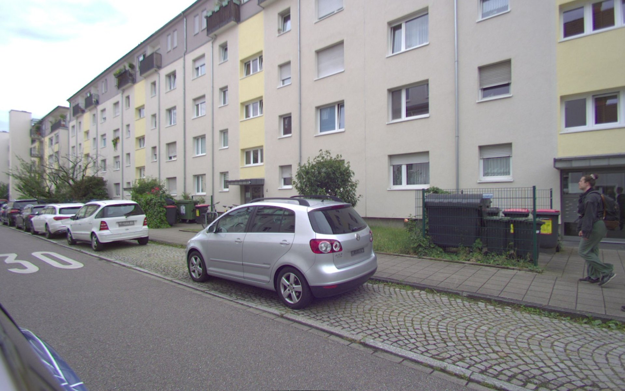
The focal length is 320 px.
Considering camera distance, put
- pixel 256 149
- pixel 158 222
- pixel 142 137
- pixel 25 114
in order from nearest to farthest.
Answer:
1. pixel 158 222
2. pixel 256 149
3. pixel 142 137
4. pixel 25 114

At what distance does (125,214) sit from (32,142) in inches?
2795

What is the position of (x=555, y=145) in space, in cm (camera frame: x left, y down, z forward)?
(-755, -146, 987)

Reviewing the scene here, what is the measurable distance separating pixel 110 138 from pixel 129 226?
28956 millimetres

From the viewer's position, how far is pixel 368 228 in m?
5.19

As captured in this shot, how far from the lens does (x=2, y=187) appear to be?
2514 inches

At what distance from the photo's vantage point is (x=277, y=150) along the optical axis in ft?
58.7

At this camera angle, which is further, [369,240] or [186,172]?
[186,172]

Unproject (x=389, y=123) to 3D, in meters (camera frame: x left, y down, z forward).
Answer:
(-3.40, -2.89, 13.53)

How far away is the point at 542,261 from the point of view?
245 inches

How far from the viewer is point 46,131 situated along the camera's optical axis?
54.8 meters

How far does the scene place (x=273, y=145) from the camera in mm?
18088

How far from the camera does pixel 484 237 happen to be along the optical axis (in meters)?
7.03

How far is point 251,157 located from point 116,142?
21.5 meters

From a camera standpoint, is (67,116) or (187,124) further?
(67,116)

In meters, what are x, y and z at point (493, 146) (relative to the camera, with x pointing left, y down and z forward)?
(-6.39, -1.61, 11.20)

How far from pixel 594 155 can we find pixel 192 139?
22.3m

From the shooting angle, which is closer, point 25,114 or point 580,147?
point 580,147

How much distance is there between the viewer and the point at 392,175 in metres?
13.7

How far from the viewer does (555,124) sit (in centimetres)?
990

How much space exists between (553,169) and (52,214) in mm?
18773

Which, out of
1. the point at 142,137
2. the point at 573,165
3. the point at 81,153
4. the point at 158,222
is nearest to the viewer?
the point at 573,165

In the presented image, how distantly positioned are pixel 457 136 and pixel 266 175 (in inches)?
410
